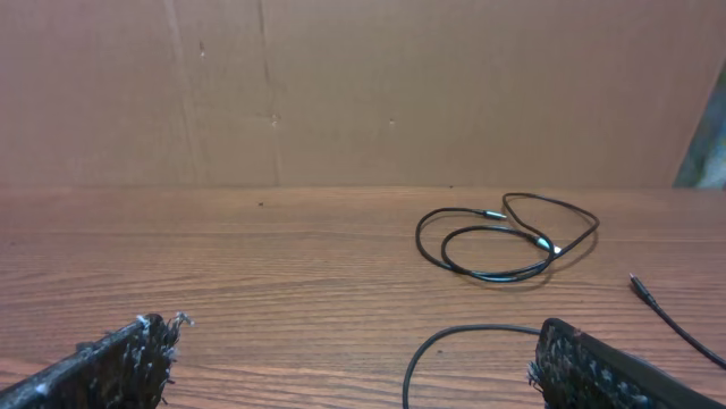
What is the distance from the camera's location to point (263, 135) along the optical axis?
2.014 feet

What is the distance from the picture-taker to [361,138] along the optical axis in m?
0.606

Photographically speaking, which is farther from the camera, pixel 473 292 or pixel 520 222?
pixel 520 222

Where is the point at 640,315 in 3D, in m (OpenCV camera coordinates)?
(0.267, 0.107, 0.347)

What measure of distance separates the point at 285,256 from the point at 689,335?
1.333 ft

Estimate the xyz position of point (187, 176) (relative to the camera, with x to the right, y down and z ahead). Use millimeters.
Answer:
(-305, -46, 652)

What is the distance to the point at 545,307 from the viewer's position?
0.359 m

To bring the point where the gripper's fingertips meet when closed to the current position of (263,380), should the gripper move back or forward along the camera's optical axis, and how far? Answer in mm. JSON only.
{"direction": "forward", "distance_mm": 199}

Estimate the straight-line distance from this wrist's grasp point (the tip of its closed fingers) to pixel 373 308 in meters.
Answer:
0.279

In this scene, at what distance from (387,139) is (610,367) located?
552 millimetres

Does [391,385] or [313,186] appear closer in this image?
[391,385]

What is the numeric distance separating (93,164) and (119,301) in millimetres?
389

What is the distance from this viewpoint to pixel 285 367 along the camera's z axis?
0.304 metres

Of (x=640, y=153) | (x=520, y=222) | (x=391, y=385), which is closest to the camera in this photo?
(x=391, y=385)

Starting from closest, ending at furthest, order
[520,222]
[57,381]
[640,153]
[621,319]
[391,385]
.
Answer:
[57,381] → [391,385] → [621,319] → [520,222] → [640,153]

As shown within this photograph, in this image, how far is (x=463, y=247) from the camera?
460 millimetres

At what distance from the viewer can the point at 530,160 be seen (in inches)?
23.84

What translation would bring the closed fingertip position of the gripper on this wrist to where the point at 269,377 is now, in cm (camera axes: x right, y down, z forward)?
(-7.2, 10.6, 20.1)

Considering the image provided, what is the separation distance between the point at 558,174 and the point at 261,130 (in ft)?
1.643

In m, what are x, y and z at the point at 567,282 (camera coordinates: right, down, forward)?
(0.224, 0.086, 0.394)

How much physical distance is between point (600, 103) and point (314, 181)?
0.470 metres

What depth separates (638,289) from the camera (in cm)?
37.5

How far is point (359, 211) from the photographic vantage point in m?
0.550

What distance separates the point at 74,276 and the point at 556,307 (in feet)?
1.735

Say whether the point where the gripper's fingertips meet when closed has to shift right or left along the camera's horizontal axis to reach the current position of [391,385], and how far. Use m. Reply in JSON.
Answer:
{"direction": "right", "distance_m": 0.025}

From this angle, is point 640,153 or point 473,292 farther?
point 640,153

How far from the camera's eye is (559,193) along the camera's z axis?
0.593m
